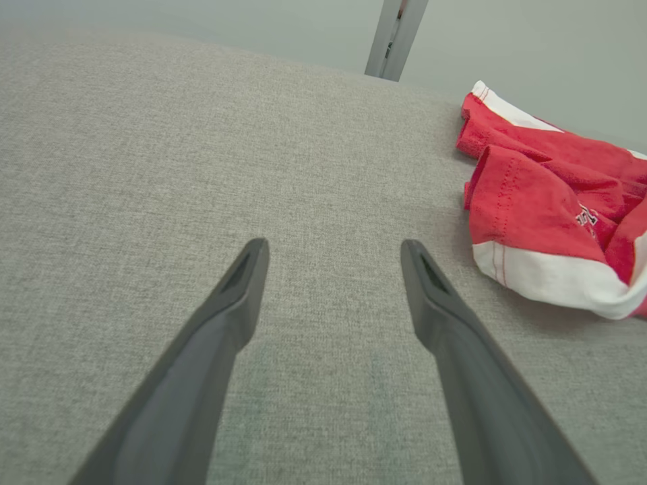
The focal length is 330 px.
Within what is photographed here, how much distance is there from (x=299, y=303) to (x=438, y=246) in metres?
0.09

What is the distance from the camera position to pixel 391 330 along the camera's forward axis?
15.7cm

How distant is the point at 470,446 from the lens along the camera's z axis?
61 millimetres

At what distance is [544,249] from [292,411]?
13.9 cm

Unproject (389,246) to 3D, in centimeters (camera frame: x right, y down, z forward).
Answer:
(3.8, 0.2, 18.9)

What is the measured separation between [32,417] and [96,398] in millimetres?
20

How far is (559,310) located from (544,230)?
5.4 centimetres

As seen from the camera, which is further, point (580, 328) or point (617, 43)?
point (617, 43)

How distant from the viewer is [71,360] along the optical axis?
0.12 meters

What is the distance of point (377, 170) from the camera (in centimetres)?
23.2

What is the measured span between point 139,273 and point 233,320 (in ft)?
0.30

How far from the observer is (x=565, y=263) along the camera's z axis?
0.513ft

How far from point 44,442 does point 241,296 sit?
0.10 metres

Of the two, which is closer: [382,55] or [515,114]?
[515,114]

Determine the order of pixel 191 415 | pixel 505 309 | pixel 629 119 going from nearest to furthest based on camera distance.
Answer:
pixel 191 415
pixel 505 309
pixel 629 119

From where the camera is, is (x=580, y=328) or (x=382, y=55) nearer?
(x=580, y=328)

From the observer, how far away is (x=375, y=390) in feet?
0.46

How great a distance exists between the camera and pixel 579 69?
0.66 metres

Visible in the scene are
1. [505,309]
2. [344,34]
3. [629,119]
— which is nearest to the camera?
[505,309]

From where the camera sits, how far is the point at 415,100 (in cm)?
34.0

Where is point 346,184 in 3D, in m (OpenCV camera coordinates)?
(0.015, -0.038, 0.214)

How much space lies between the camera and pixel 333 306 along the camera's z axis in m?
0.16

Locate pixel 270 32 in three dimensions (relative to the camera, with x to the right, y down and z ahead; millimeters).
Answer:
(-97, -388, 592)
